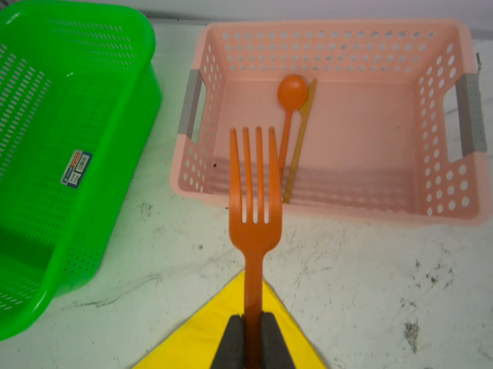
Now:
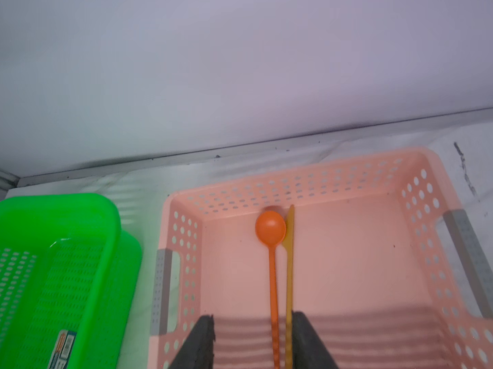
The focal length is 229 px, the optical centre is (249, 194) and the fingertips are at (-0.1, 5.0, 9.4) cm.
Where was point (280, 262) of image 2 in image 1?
[294, 125]
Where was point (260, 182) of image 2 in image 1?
[297, 32]
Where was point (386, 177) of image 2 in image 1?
[411, 59]
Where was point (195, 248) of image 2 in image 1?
[217, 96]
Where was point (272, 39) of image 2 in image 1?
out of view
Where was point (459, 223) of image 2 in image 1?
[469, 83]
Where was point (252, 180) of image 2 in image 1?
[291, 26]
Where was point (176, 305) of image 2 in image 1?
[199, 129]
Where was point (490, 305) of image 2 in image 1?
[473, 142]
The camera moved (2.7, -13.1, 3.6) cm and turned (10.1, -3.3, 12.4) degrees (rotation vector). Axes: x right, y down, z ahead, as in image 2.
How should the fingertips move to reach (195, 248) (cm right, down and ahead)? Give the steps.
Match in image 1: (217, 96)
Lens distortion: small, but non-square pixels can throw off triangulation
Estimated depth ≈ 31.1 cm
Right of the camera ≈ -7.3 cm
Down from the camera ≈ 6.8 cm
From the fingertips = (right, down, depth) - fingertips = (-7.3, 6.8, 31.1) - (-0.1, 5.0, 9.4) = (-7.2, 1.8, 21.7) cm
Between the fingers? no
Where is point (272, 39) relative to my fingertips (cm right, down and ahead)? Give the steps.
Match in image 1: out of view, so can't triangulate
Estimated depth ≈ 24.3 cm
Right of the camera ≈ 2.5 cm
Down from the camera ≈ -15.5 cm
From the fingertips = (right, down, depth) - fingertips = (2.5, -15.5, 24.3) - (-0.1, 5.0, 9.4) = (2.6, -20.5, 14.9) cm
Between the fingers? no
